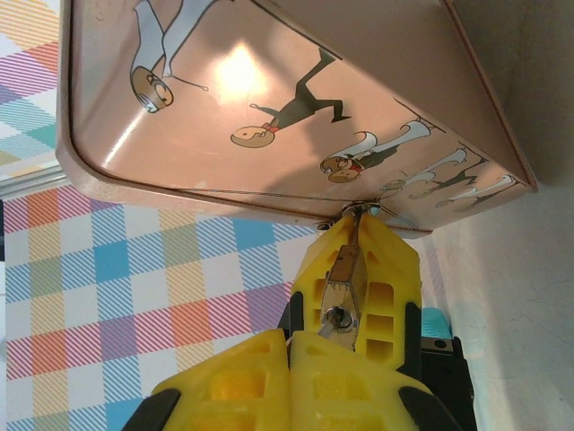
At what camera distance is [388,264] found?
0.464 ft

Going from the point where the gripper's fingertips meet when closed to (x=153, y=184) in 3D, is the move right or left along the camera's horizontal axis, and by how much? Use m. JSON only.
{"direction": "left", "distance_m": 0.045}

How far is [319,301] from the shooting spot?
0.150 metres

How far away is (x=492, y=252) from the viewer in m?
0.304

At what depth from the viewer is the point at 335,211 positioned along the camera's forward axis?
169 millimetres

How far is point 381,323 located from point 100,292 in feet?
2.715

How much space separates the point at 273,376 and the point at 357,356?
1.9cm

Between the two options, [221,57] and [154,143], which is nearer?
[221,57]

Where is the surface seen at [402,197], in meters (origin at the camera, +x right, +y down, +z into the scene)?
(0.057, -0.009, 0.169)

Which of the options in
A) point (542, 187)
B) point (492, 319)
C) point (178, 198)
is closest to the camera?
point (178, 198)

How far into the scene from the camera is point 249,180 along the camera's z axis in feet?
0.427

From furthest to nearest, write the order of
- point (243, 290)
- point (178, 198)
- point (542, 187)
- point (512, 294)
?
point (243, 290), point (512, 294), point (542, 187), point (178, 198)

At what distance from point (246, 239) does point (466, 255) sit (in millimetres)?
500

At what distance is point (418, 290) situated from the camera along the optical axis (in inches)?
5.56

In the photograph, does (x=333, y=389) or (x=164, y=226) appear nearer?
(x=333, y=389)

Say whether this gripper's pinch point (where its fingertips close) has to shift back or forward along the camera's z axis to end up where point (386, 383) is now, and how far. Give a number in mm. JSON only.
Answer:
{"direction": "back", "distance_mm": 28}

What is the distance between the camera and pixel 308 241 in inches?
29.95

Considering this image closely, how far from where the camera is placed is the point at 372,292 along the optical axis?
0.144m

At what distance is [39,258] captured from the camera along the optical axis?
0.857 meters

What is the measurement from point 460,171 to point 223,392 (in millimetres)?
135

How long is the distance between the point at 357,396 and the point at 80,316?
907mm

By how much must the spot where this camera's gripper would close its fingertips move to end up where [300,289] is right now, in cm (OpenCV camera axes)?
(0.6, -0.4, 5.9)

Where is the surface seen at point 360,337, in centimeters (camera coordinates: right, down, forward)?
(3.2, 4.9, 14.5)

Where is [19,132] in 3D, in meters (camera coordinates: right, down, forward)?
(-0.540, -0.173, 0.715)

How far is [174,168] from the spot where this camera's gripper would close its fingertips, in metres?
0.066

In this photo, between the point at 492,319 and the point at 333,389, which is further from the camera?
the point at 492,319

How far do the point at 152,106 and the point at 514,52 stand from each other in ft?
0.740
